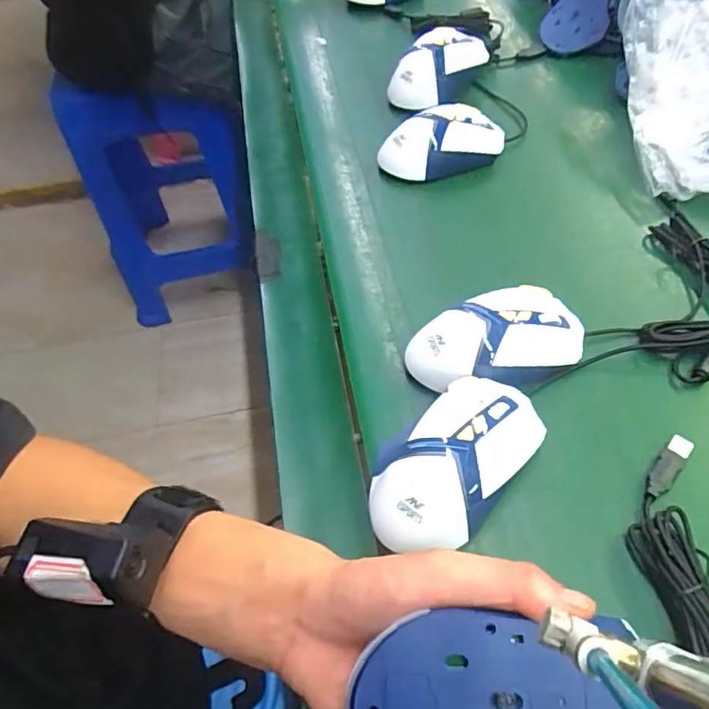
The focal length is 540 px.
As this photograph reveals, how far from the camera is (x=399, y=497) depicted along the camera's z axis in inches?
11.57

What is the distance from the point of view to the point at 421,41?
0.62 metres

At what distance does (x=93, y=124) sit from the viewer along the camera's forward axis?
1.19 meters

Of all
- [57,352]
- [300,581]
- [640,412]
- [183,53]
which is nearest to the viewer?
[300,581]

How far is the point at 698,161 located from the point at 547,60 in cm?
27.5

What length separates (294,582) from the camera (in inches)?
9.84

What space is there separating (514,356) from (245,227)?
1.16 meters

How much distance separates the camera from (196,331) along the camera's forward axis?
149.1 centimetres

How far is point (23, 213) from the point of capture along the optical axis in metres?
1.98

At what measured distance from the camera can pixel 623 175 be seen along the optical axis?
1.747ft

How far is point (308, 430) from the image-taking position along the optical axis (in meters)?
0.36

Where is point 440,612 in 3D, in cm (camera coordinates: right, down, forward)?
(3.6, 10.4, 21.3)

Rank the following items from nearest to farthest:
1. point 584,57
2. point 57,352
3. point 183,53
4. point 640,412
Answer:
point 640,412 < point 584,57 < point 183,53 < point 57,352

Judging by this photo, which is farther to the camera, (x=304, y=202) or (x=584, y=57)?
(x=584, y=57)

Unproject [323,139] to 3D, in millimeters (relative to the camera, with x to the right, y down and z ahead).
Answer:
(-31, -238, 616)

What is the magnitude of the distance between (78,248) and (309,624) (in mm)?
1781

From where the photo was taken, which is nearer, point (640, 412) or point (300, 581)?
point (300, 581)

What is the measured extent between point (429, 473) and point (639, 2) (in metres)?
0.56

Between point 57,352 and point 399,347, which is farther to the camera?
point 57,352

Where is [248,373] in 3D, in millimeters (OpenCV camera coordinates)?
(-250, 49, 1361)

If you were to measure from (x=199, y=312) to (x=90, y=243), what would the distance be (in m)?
0.48

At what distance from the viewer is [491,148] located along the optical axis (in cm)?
52.8

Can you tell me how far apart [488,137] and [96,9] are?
0.84 m
